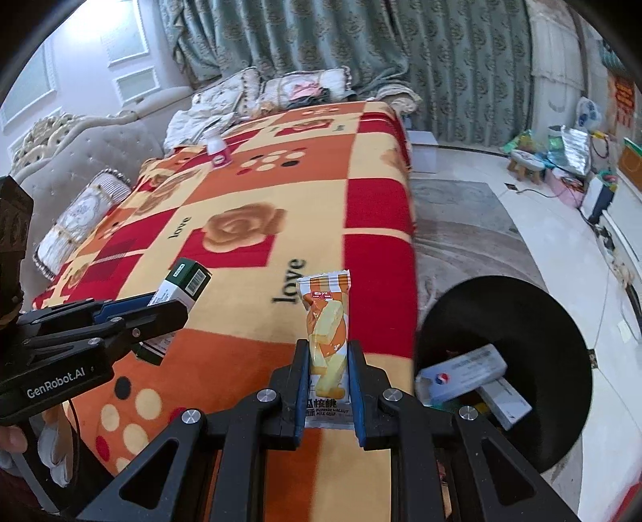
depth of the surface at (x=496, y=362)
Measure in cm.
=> The z-distance from the camera to the surface at (x=496, y=362) is 24.6 centimeters.
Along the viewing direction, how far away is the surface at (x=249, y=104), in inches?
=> The distance from the camera to the surface at (x=249, y=104) is 54.8 inches.
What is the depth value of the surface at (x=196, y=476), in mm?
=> In camera coordinates, the surface at (x=196, y=476) has a depth of 46 millimeters.
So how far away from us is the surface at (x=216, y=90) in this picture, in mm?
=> The camera is separated from the surface at (x=216, y=90) by 1418 millimeters.
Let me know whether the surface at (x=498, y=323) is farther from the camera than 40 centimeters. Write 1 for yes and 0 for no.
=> 0
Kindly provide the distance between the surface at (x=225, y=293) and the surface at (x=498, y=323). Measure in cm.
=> The real-world distance between the surface at (x=225, y=293) and the surface at (x=498, y=323) is approximately 31.2 centimeters.
